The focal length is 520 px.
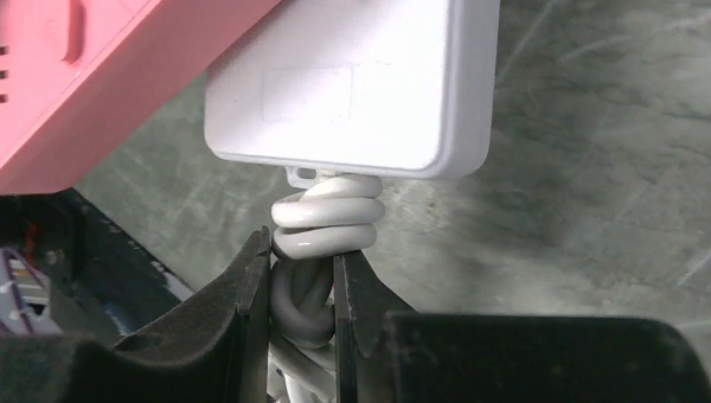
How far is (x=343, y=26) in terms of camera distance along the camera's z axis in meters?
0.116

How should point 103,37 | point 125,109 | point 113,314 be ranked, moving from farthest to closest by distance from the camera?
point 113,314
point 125,109
point 103,37

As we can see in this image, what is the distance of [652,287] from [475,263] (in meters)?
0.053

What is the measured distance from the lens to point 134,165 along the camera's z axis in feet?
1.019

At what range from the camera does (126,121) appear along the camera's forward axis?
0.134 meters

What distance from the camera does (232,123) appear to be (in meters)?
0.134

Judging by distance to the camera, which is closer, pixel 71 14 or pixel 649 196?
pixel 71 14

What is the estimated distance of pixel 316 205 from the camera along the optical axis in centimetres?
12.7

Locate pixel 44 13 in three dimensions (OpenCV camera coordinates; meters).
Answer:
(-0.074, -0.045, 0.116)

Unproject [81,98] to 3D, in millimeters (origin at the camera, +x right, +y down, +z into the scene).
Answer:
(-66, -24, 118)

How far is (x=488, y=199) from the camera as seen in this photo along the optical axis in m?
0.175

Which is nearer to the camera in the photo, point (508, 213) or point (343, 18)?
point (343, 18)

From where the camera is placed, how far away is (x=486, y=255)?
0.179 m

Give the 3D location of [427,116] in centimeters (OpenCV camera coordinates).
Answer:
(1.5, -1.8, 11.0)

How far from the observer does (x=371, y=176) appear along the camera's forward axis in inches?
5.24

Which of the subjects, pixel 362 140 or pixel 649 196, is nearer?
pixel 362 140

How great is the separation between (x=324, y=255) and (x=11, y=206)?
372 mm

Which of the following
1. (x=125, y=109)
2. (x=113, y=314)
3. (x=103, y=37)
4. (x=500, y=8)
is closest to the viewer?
(x=103, y=37)

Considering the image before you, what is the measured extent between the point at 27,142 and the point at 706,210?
0.177 metres

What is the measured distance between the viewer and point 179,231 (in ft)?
0.956

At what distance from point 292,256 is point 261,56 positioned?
51 mm

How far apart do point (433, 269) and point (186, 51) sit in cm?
11.8

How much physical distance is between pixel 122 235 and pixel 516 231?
262 mm
